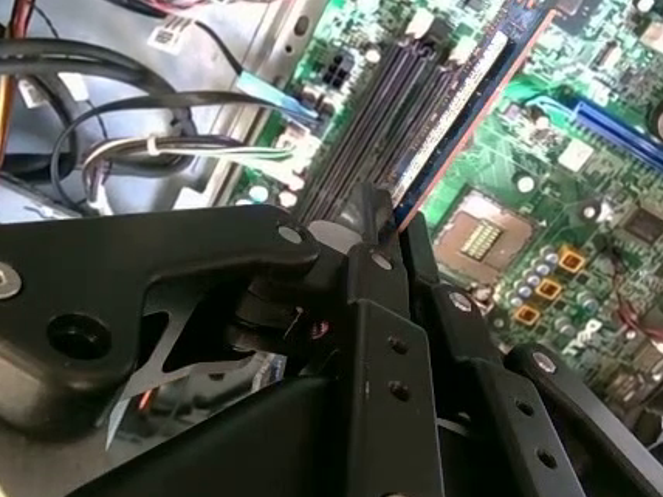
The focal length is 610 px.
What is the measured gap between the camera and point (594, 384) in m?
0.346

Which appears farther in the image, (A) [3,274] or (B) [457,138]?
(B) [457,138]

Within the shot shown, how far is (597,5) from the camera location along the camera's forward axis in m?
0.249

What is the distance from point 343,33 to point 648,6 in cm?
12.7

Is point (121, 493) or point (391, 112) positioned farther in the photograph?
point (391, 112)

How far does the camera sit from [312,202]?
11.35 inches

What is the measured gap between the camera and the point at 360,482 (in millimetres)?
64

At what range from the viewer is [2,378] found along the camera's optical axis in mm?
64

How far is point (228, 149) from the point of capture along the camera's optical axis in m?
0.230

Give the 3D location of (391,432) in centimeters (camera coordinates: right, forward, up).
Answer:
(0.7, 7.3, -2.2)

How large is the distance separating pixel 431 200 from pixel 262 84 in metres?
0.097

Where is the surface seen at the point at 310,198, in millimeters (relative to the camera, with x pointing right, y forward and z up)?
(-10, 287, 23)

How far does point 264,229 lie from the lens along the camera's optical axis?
11.0cm

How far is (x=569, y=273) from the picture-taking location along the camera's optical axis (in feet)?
1.014

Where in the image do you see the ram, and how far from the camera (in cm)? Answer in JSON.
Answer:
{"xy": [477, 104], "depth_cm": 13.8}

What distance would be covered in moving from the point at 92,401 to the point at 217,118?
0.239 meters

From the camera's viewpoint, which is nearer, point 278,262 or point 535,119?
point 278,262

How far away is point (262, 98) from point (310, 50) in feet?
0.099
